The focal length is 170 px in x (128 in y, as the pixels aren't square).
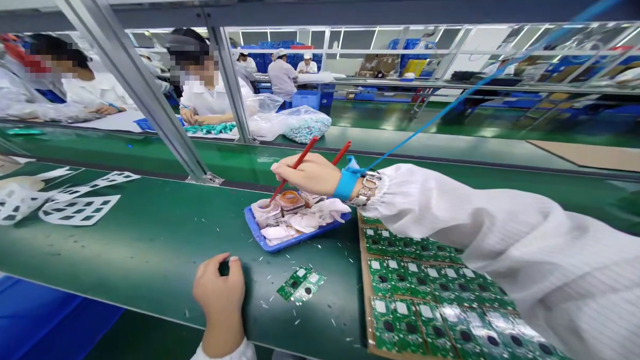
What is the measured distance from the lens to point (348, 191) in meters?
0.204

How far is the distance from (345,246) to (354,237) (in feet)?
0.122

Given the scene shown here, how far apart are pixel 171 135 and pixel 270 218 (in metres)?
0.337

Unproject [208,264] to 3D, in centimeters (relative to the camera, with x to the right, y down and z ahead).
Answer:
(-18.5, 18.8, 24.6)

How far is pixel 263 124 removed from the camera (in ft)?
2.476

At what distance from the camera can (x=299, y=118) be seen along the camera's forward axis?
2.427ft

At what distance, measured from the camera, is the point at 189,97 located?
0.958 m

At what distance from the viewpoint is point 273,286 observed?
281 mm

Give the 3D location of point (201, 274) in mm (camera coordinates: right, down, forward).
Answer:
(-189, 201, 234)

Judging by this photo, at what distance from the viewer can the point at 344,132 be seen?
10.084 feet

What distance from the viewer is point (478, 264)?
20.0 centimetres

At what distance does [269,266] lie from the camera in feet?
1.012

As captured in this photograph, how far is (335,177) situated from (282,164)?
74 millimetres

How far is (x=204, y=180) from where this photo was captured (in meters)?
0.466

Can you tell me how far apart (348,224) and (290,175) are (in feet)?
0.942

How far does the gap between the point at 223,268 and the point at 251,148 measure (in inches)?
25.80

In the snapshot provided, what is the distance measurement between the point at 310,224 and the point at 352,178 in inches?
6.62

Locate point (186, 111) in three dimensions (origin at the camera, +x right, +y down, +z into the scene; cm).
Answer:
(-73.2, -50.5, 82.6)
